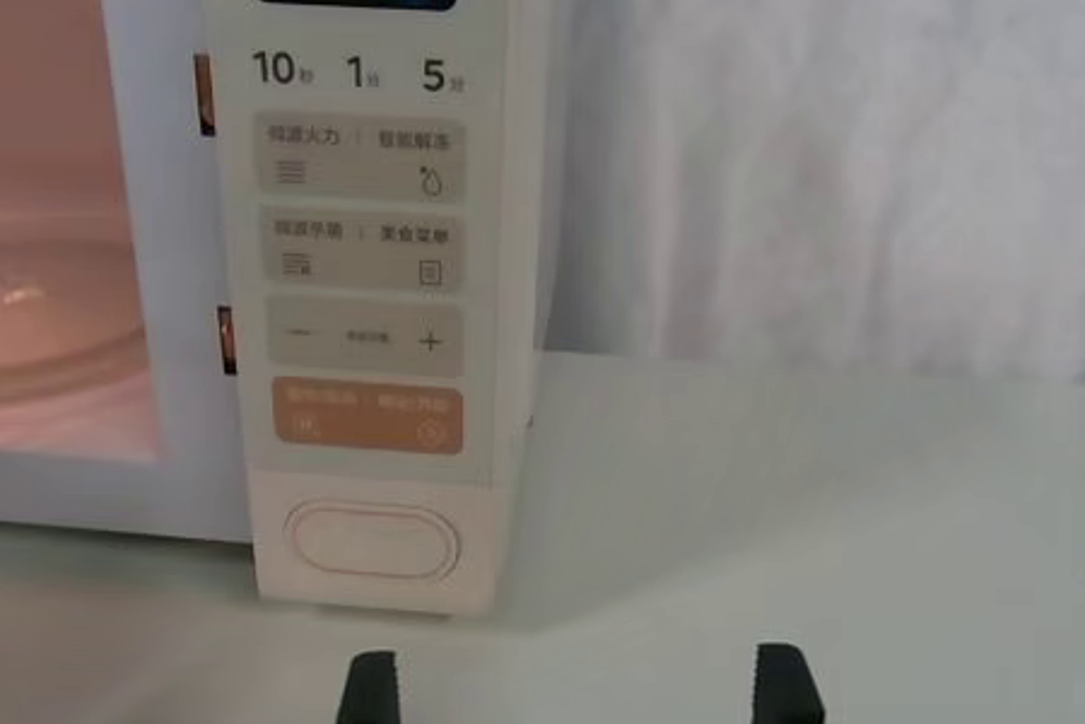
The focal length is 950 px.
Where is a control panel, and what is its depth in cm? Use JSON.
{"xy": [374, 544], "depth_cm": 30.8}
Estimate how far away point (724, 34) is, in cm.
55.5
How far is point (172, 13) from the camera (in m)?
0.243
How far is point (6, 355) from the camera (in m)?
0.392
